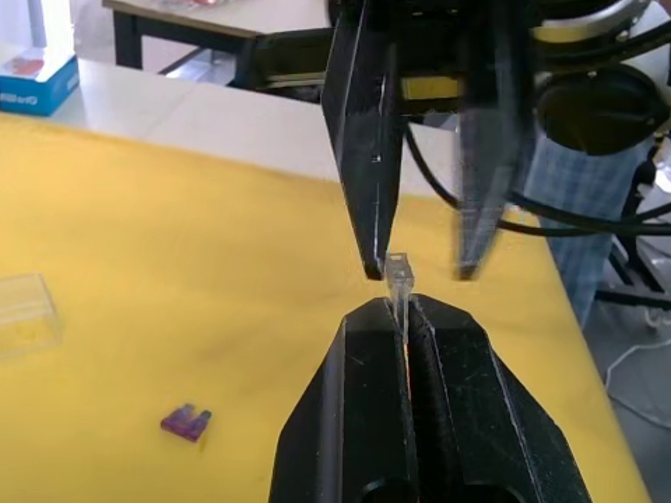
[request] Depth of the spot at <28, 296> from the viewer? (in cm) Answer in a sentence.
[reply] From the lens, the spot at <28, 296> is about 31.3 centimetres away.
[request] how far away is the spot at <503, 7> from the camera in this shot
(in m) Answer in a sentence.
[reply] The distance between the lens and the spot at <503, 7> is 0.118 metres.
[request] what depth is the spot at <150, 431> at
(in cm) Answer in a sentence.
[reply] Measured from the camera, the spot at <150, 431> is 25.3 centimetres away.
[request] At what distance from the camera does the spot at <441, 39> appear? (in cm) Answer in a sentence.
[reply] The camera sees the spot at <441, 39> at a depth of 12.8 centimetres.
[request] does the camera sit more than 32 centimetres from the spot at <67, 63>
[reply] Yes
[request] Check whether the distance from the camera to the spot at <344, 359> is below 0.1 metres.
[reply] Yes
